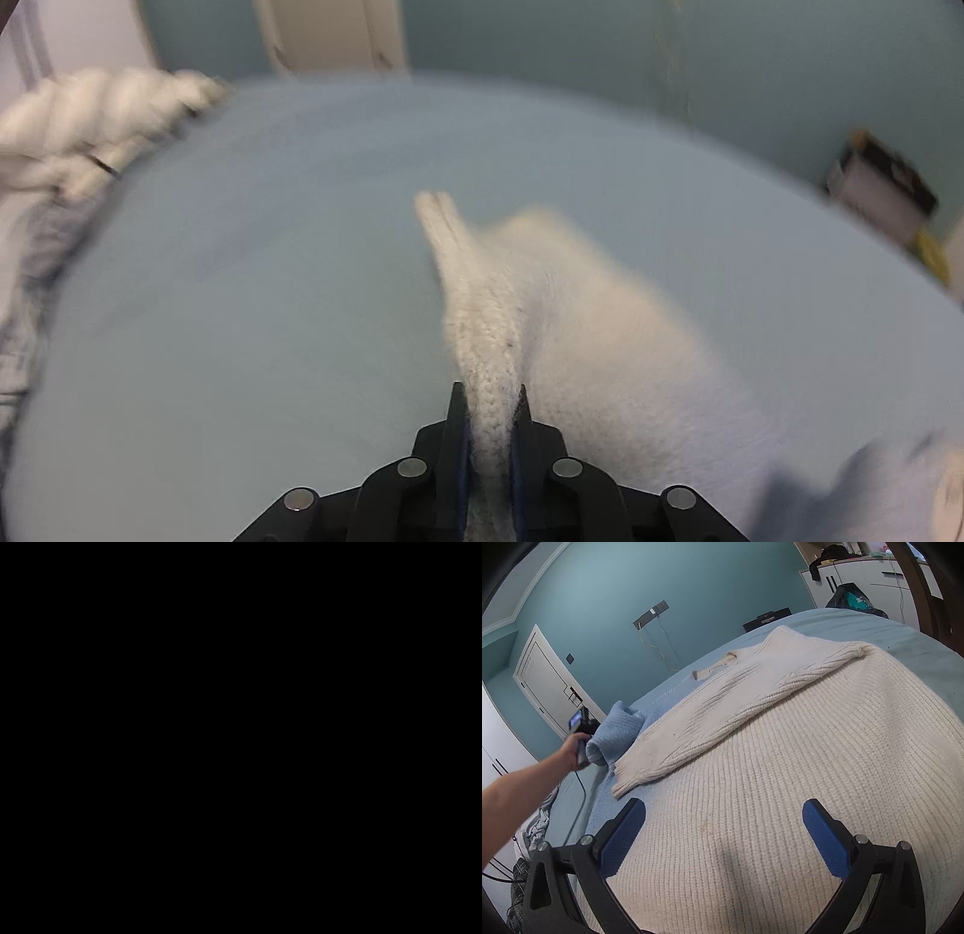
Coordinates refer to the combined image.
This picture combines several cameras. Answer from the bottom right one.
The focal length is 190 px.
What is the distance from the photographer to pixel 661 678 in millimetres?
1579

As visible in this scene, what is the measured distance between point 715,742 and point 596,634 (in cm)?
192.2

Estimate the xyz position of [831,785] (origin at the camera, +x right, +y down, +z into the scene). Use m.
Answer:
(0.073, 0.028, 0.120)

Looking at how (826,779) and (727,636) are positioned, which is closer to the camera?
(826,779)

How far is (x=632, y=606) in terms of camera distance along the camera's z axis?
43.43 inches

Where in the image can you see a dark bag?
[852,600]

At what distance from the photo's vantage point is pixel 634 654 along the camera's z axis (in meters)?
1.397

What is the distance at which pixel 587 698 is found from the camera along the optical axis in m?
1.561

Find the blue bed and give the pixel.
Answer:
(904, 632)

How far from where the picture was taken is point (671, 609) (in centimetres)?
119.9

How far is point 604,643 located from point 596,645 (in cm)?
8.8

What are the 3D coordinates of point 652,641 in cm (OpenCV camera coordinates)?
(-70.6, -94.6, 135.3)

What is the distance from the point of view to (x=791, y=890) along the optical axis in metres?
0.085

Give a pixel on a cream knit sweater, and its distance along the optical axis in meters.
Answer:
(783, 783), 0.143 meters

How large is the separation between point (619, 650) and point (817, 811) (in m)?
1.926

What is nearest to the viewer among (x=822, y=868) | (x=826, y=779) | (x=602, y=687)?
(x=822, y=868)

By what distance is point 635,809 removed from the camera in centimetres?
9.2

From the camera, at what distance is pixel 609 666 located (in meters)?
1.413

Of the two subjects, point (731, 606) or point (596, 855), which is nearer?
point (596, 855)

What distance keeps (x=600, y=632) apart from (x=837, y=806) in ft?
6.687
